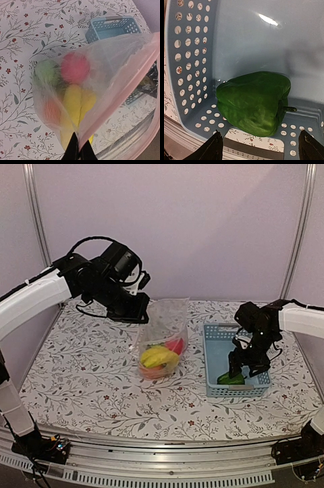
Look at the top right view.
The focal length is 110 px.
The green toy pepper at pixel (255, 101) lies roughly 0.04m from the fingertips.
